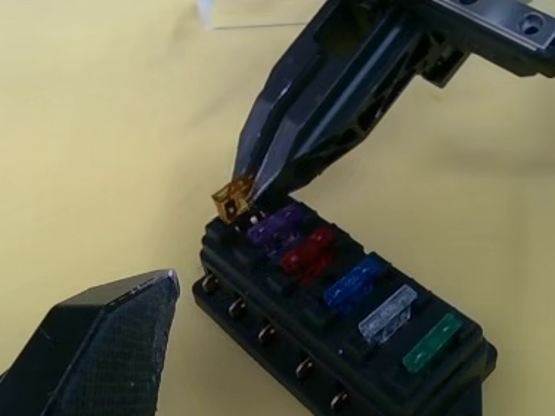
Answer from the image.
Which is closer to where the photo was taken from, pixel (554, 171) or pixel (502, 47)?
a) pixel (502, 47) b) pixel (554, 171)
a)
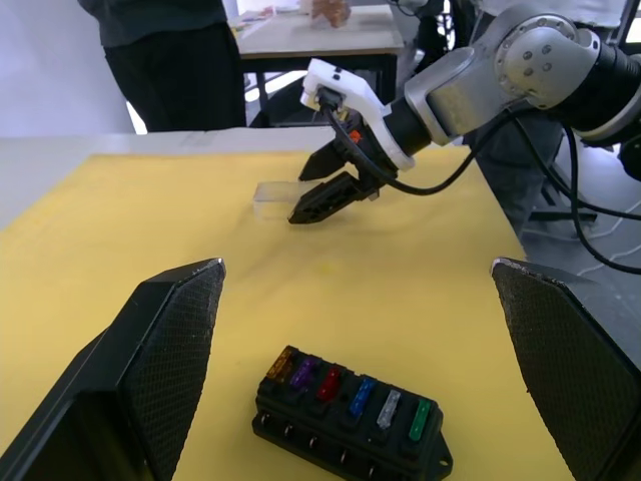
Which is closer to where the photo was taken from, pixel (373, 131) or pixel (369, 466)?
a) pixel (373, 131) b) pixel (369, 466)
b)
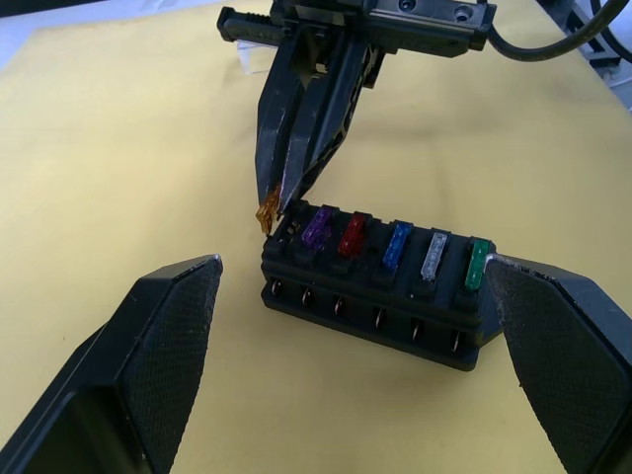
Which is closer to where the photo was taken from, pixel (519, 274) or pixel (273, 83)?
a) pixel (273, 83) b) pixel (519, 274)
b)
